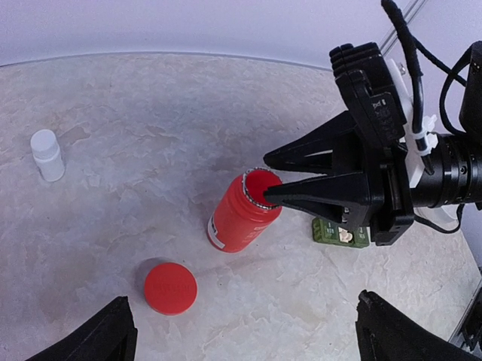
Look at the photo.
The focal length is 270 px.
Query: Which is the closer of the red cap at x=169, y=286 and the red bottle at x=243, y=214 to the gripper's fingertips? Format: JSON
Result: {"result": "red bottle"}
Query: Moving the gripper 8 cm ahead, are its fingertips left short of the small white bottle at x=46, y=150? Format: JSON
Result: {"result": true}
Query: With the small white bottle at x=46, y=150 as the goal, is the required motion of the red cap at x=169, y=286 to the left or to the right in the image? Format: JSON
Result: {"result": "left"}
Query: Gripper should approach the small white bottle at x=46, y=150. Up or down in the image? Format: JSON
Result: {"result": "up"}
